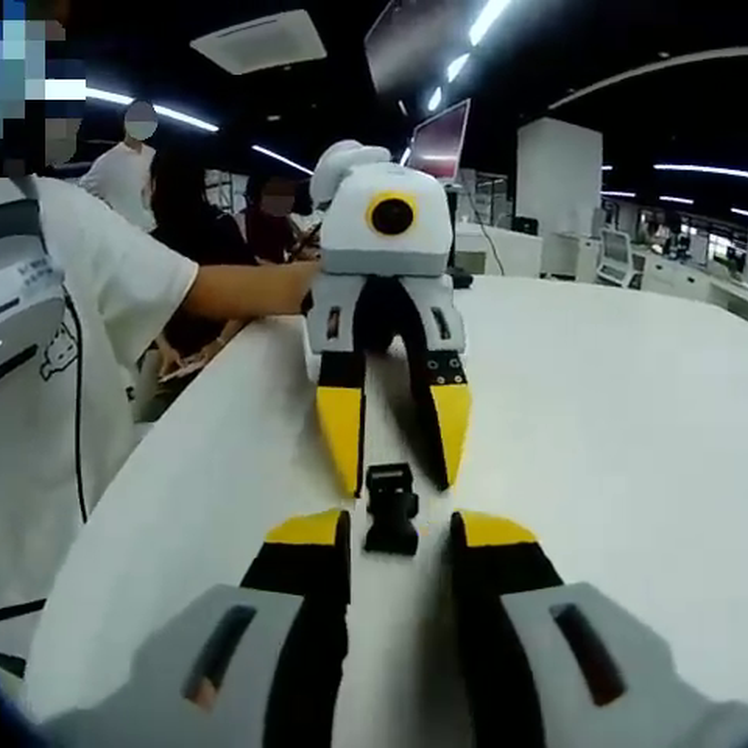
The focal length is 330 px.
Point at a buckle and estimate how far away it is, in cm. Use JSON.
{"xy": [390, 507], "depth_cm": 13.3}
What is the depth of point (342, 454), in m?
0.15
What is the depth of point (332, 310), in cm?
18.9
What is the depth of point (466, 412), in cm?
16.7
